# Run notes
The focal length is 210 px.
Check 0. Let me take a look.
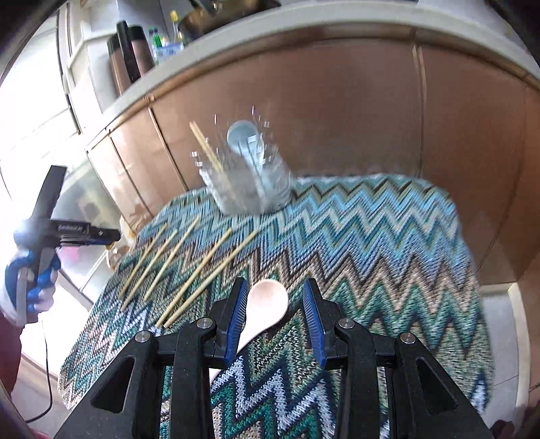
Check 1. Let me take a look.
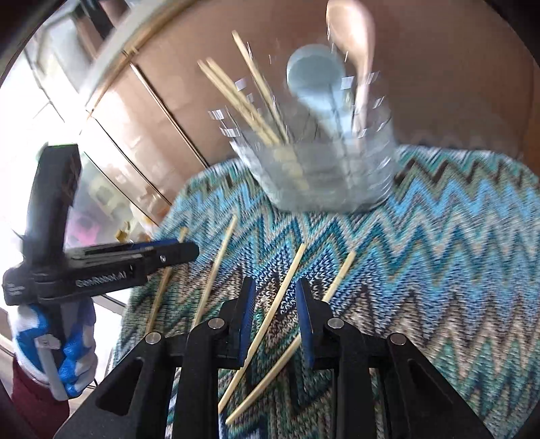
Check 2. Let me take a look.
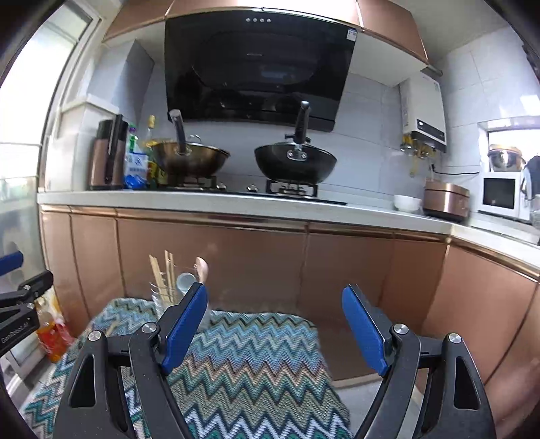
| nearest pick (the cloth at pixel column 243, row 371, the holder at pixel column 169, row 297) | cloth |
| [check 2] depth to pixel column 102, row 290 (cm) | 53.8 |
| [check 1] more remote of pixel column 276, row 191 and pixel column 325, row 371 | pixel column 276, row 191 |
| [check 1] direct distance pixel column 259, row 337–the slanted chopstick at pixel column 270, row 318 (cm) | 2.0 |
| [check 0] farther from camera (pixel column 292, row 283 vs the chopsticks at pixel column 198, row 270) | chopsticks at pixel column 198, row 270 |
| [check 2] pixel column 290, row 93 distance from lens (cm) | 84.6 |
